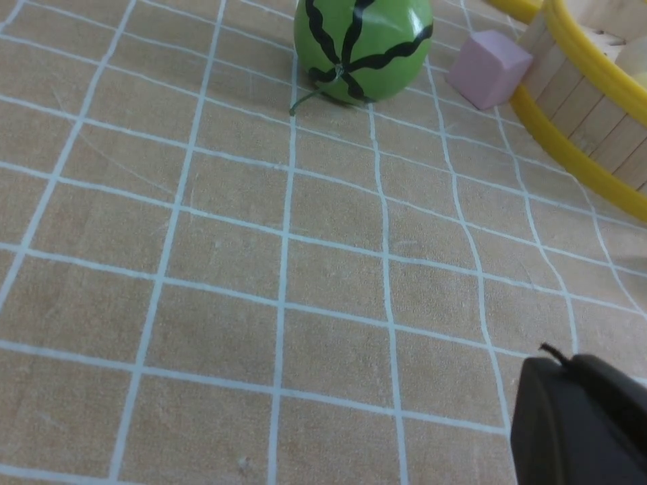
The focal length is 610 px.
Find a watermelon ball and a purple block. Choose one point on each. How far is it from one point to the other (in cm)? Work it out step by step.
Watermelon ball: at (364, 46), depth ≈ 30.2 cm
Purple block: at (488, 70), depth ≈ 39.1 cm
Difference in the image plane ≈ 8.6 cm
Depth difference = 39.1 - 30.2 = 8.9 cm
Straight-line distance = sqrt(difference in the image plane^2 + depth difference^2) = sqrt(8.6^2 + 8.9^2) = 12.4 cm
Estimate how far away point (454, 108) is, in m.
0.40
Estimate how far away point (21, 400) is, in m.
0.18
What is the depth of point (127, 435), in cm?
18.4
